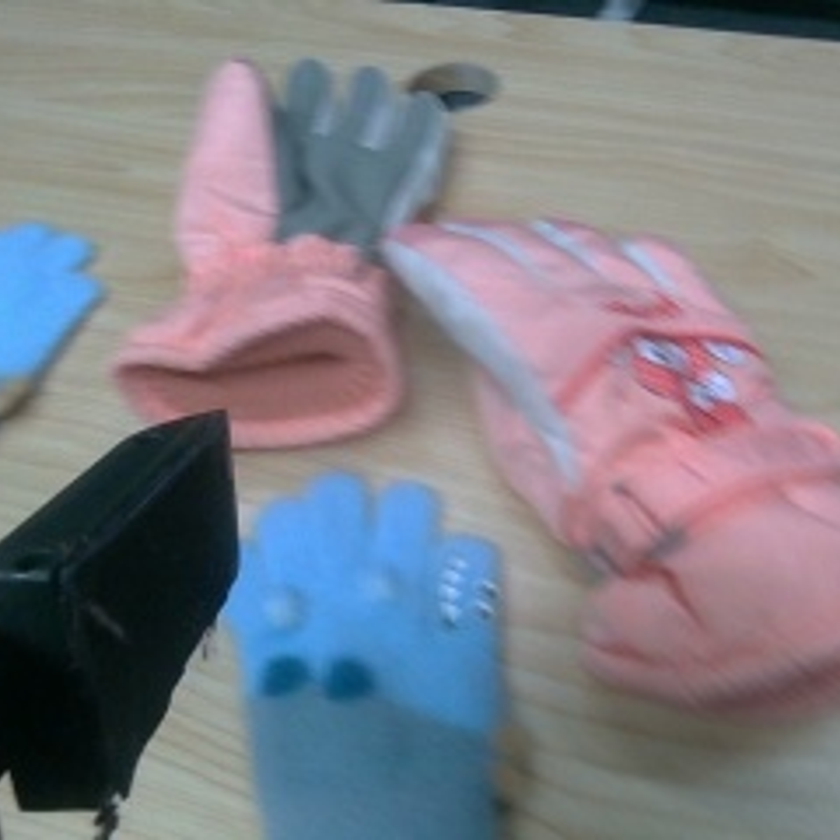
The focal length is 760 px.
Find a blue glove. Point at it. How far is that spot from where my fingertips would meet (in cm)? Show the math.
Where the fingertips would meet: pixel (528, 463), depth: about 11.2 cm
Blue glove: pixel (362, 603), depth: about 22.4 cm
Ahead = object depth - fingertip depth = 22.4 - 11.2 = 11.2 cm
Right of the fingertips: about -4.0 cm
Down from the fingertips: about 4.8 cm
Distance = sqrt(ahead^2 + right^2 + down^2) = sqrt(11.2^2 + (-4.0)^2 + 4.8^2) = 12.8 cm
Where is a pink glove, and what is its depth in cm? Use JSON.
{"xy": [271, 344], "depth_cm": 24.5}
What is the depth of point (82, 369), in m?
0.302
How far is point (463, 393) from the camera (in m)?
0.281
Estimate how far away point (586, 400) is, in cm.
22.0
